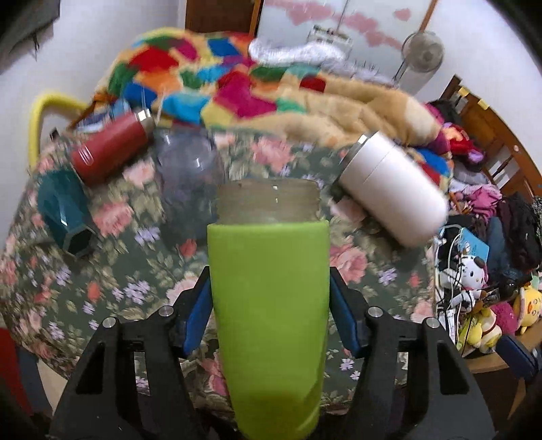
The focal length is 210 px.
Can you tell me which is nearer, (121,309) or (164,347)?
(164,347)

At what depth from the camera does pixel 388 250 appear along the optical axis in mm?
236

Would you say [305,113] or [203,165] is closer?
[203,165]

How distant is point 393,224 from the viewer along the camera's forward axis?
21.5 centimetres

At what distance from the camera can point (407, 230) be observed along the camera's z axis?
0.202 m

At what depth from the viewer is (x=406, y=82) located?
1434 mm

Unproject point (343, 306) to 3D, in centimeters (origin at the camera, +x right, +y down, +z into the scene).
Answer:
(3.1, 3.8, 8.2)

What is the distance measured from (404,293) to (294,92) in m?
0.582

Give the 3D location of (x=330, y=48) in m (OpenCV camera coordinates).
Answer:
(0.273, -0.790, 0.704)

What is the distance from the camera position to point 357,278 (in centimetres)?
21.2

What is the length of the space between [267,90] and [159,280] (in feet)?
1.881

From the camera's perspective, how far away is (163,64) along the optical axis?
0.447 meters

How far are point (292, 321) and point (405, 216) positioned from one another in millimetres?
184

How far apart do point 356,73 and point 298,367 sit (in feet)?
2.675

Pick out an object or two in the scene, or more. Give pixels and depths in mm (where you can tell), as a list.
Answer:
- patchwork blanket [220,78]: 538 mm
- red bottle [112,149]: 196 mm
- lime green sleeve [269,305]: 86 mm
- white flask [393,190]: 198 mm
- clear cup [190,166]
- teal cup [66,217]

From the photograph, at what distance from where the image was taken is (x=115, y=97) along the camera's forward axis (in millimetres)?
441

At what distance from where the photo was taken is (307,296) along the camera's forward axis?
8.8 centimetres

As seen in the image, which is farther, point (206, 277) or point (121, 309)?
point (121, 309)
